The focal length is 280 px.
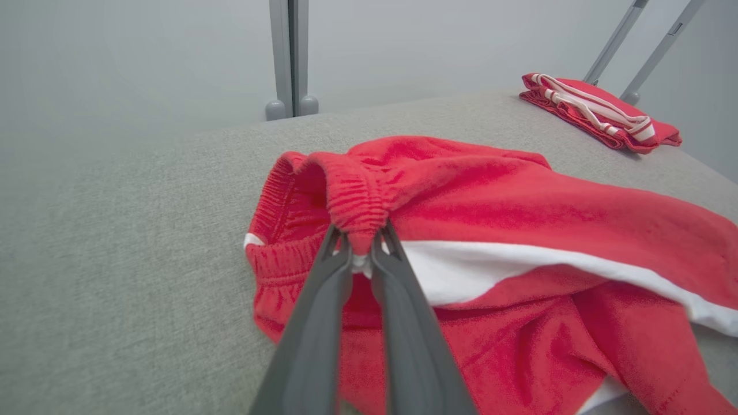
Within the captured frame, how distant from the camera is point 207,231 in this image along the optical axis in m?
0.18

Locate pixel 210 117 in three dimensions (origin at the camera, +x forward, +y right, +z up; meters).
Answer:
(0.521, -0.295, 0.148)

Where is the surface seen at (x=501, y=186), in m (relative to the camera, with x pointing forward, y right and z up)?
(0.152, 0.071, 0.006)

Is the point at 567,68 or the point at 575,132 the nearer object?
the point at 575,132

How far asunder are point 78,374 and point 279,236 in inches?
4.16

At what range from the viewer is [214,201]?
0.649 ft

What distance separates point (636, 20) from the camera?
33.64 inches

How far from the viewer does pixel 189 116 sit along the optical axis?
50.3 centimetres

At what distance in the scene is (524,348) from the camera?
0.460 ft

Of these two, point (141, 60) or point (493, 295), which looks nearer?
point (493, 295)

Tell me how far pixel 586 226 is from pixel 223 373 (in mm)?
188

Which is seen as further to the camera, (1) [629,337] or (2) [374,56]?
(2) [374,56]

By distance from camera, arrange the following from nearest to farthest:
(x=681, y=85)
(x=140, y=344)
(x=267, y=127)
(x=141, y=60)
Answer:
(x=140, y=344), (x=267, y=127), (x=141, y=60), (x=681, y=85)

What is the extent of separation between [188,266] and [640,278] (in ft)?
0.75

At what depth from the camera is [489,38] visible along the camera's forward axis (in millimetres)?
692

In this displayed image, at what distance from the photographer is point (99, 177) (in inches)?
8.27

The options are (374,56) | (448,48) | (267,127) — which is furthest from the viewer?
(448,48)

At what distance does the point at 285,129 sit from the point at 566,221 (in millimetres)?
244

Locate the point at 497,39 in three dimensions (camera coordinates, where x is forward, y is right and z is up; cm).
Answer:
(70.3, 32.3, 39.5)

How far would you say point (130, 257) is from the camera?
6.28 inches

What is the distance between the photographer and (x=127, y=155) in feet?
0.78

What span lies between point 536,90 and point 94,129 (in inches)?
27.25

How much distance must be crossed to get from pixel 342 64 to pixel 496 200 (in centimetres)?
52.9
